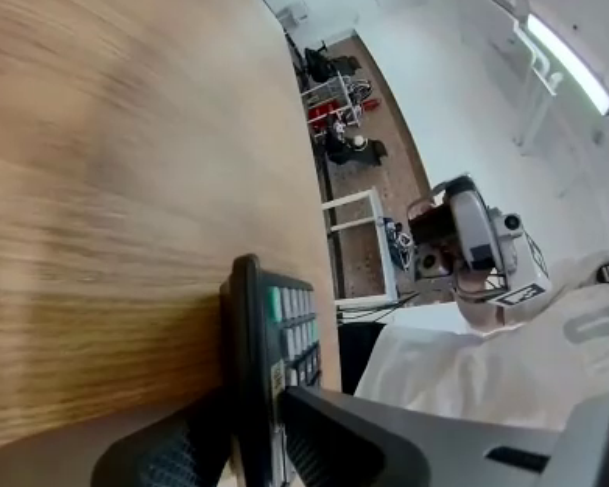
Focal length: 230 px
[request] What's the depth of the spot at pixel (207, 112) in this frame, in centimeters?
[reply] 14.2 centimeters
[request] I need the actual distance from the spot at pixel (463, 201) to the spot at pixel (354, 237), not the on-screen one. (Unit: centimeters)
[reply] 321.8 centimeters
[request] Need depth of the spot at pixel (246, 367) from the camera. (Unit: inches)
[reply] 3.1 inches
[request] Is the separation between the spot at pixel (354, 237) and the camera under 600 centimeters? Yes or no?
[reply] yes
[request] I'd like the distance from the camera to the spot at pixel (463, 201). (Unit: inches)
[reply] 7.6 inches
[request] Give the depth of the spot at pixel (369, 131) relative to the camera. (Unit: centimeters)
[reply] 365.5 centimeters
